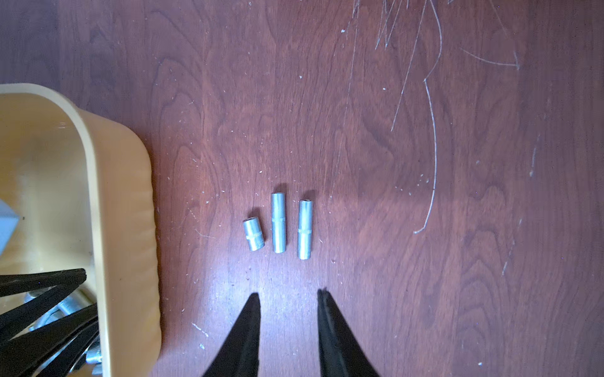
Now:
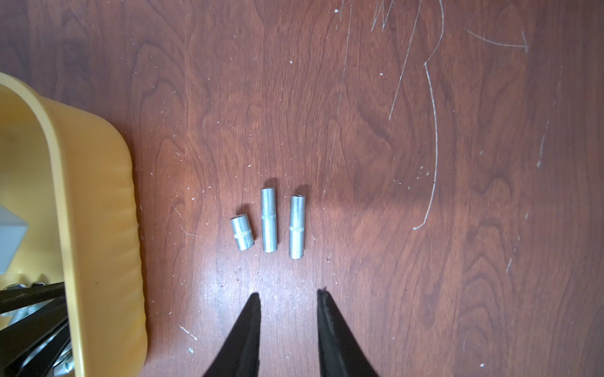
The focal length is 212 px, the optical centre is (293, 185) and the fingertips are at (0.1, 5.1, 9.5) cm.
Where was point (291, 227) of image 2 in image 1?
[300, 230]
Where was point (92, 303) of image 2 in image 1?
[118, 298]
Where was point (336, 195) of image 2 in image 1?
[341, 200]
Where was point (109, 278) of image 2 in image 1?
[131, 276]
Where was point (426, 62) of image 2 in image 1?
[425, 78]
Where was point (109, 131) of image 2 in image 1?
[133, 138]
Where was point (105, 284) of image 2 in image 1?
[128, 281]
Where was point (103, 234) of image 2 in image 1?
[127, 234]
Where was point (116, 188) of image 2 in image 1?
[138, 191]
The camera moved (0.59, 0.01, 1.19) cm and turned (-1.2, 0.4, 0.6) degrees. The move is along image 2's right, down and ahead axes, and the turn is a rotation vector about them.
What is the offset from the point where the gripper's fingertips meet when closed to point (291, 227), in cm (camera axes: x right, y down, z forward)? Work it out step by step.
Match in image 1: (300, 230)
Lens distortion: small
With the camera's turn undone = (300, 230) rotated by (1.2, -0.4, -0.6) degrees = (299, 225)
Parallax in x = 299 − 291 = 8 px, too small to triangulate
Estimated depth ≈ 16.1 cm
Right of the camera ≈ -0.1 cm
Down from the camera ≈ 3.0 cm
Offset = (right, down, depth) − fingertips = (-0.1, 3.0, 16.1) − (0.1, 5.1, 9.5) = (-0.2, -2.1, 6.6) cm
If I closed now, would that point be between the fingertips? no
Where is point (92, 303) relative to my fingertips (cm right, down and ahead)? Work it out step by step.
Match in image 1: (118, 298)
Lens distortion: small
With the camera's turn undone = (118, 298) rotated by (1.2, -0.4, -0.6) degrees = (119, 295)
Parallax in x = 119 − 92 = 27 px
Pixels from centre = 119 − 293 = -174 px
Depth = (focal length × move right − pixels from centre × move ahead) / parallax = (212 × 0.59 − (-174) × 1.19) / 27 = (125.08 − (-207.06)) / 27 = 332.14 / 27 = 12.3 cm
Right of the camera ≈ -11.6 cm
Down from the camera ≈ 6.4 cm
Offset = (right, down, depth) − fingertips = (-11.6, 6.4, 12.3) − (0.1, 5.1, 9.5) = (-11.7, 1.3, 2.8) cm
If I closed now, would that point be between the fingertips? no
